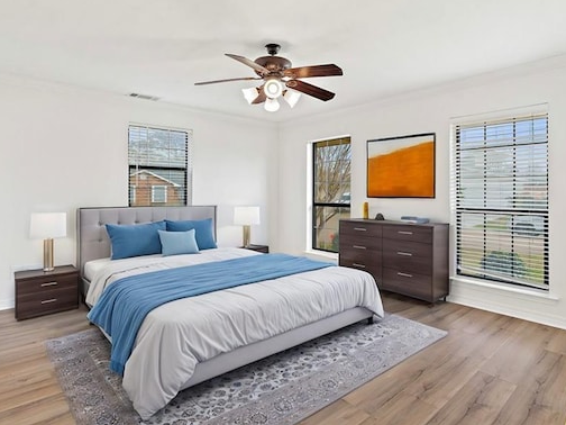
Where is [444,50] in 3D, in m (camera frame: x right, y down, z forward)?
(1.50, -1.51, 3.35)

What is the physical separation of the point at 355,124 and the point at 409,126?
2.98 ft

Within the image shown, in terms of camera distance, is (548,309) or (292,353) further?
(548,309)

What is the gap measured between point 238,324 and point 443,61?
3213mm

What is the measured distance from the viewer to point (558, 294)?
11.9 feet

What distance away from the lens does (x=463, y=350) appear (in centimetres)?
308

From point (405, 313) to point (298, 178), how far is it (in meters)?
3.18

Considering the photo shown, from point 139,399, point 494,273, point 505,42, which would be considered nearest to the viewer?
point 139,399

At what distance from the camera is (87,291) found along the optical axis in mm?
4137

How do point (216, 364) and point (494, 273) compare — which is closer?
point (216, 364)

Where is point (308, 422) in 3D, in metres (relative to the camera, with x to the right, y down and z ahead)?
(0.15, 1.25, 2.12)

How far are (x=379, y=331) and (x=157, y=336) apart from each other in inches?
85.3

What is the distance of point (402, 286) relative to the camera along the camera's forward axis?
14.6ft

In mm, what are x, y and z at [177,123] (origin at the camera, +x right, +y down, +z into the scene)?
(-1580, -1343, 5414)

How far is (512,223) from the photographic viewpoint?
402cm

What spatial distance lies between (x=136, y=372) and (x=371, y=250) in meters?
3.38

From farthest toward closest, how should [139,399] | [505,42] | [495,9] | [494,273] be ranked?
[494,273] → [505,42] → [495,9] → [139,399]

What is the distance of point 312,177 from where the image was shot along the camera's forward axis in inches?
251

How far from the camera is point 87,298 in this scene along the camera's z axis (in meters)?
3.82

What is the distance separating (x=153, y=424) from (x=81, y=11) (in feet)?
9.41

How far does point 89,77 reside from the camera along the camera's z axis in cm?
409

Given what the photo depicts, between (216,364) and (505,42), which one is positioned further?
(505,42)

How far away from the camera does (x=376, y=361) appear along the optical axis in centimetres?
286
